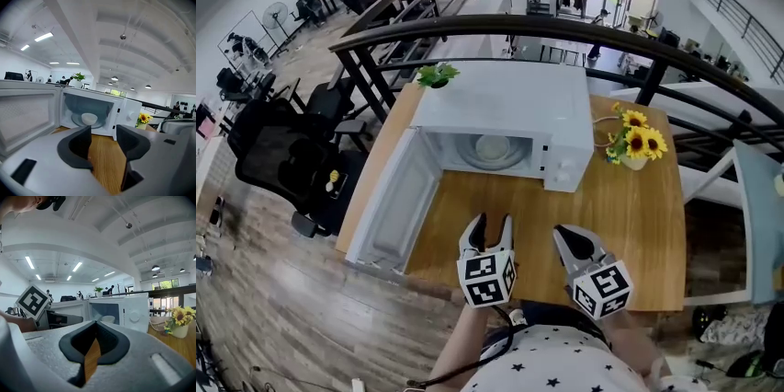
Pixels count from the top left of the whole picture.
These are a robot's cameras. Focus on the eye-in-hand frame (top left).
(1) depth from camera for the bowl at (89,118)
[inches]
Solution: Looks like 13.8 in.
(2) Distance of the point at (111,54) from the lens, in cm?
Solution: I'd say 318.1 cm.
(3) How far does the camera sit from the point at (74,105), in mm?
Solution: The point at (74,105) sits about 519 mm away.
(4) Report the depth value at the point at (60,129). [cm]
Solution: I'd estimate 29.4 cm.
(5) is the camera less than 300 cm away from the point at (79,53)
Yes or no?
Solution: yes
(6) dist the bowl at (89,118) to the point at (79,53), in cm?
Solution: Approximately 221.1 cm.
